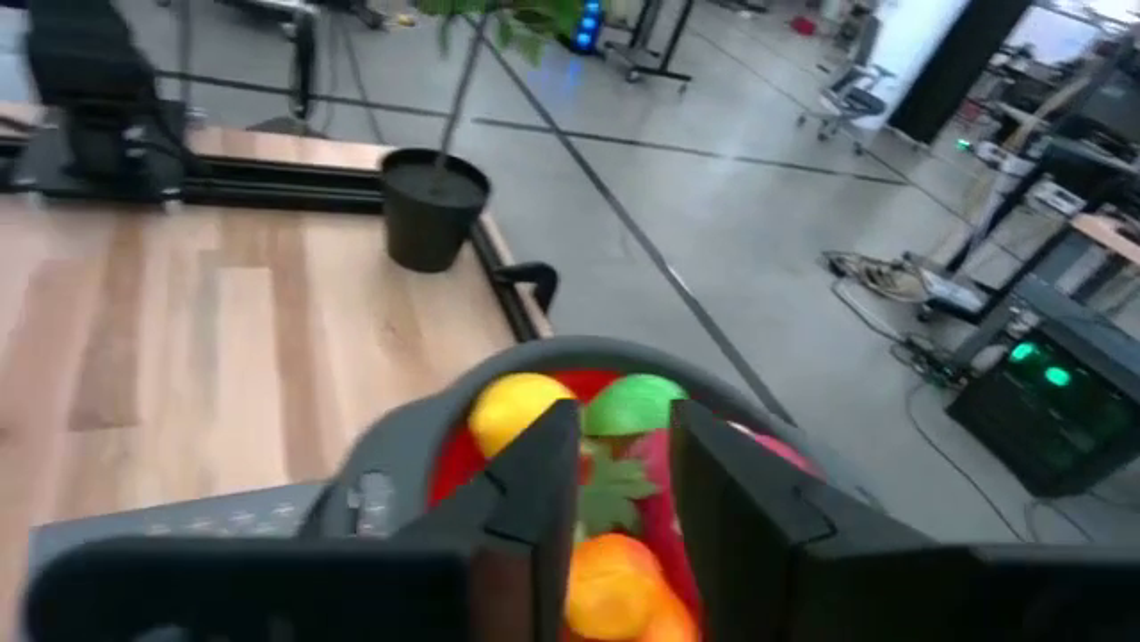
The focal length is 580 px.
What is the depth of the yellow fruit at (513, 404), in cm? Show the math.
Real size ≈ 4.0 cm
Edge pixels: (472, 434), (551, 378)
Apparent size = √((551 − 472)² + (434 − 378)²) = 97 px
Depth = focal length × real size / apparent size = 580 × 4.0 / 97 = 23.9 cm
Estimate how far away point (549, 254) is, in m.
2.409
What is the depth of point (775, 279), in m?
2.881
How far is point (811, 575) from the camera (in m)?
0.057
